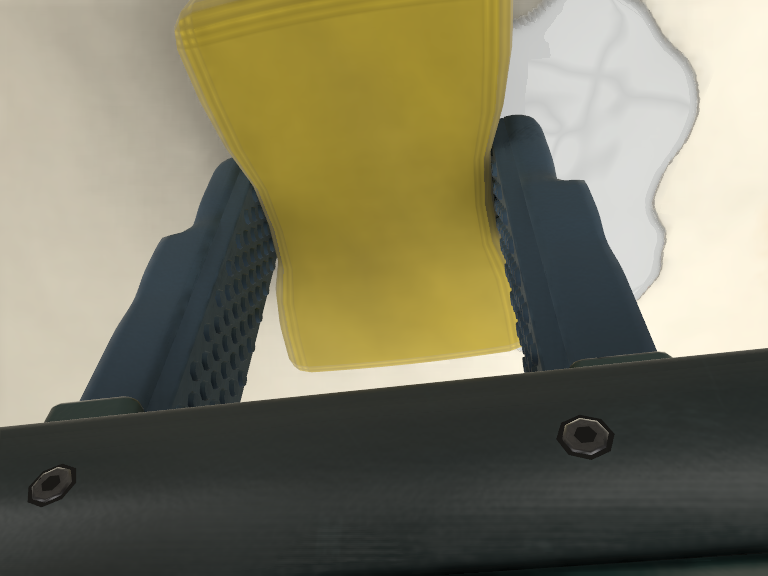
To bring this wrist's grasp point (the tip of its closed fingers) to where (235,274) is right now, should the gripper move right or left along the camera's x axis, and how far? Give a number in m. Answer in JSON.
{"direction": "left", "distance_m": 0.026}

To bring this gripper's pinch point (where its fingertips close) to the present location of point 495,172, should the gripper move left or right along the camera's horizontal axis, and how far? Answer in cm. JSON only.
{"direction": "right", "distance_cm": 2.2}

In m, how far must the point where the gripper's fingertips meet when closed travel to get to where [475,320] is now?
0.039

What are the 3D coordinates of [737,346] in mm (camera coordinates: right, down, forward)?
(103, 17, 198)

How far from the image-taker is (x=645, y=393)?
0.203 ft

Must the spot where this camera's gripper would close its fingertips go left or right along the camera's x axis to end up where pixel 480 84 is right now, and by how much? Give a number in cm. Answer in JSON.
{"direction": "right", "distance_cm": 1.8}

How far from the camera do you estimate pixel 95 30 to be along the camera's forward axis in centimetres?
14.5

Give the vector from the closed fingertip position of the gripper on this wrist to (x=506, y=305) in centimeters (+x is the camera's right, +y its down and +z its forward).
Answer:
(2.8, 2.9, 0.1)

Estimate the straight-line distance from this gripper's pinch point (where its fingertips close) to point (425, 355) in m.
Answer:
0.043

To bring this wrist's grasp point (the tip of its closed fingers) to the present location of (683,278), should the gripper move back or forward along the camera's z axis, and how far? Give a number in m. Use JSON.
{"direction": "forward", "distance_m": 0.032}

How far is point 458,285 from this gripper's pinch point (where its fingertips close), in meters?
0.030

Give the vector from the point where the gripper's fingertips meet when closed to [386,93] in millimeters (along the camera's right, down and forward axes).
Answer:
(1, -10, -29)

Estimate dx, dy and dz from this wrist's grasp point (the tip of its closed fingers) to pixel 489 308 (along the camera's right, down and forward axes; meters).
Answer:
(0.024, 0.029, 0.001)

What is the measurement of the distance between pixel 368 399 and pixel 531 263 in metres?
0.044

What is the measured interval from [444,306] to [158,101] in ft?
0.263

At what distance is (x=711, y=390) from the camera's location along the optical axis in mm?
61

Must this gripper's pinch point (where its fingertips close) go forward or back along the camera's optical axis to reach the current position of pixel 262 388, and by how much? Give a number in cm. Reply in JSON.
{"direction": "forward", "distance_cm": 6.3}

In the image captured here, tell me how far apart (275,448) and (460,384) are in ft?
0.062

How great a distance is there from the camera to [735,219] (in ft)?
0.561

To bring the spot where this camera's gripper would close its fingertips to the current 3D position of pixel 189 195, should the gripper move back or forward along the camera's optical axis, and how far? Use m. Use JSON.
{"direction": "forward", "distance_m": 0.020}
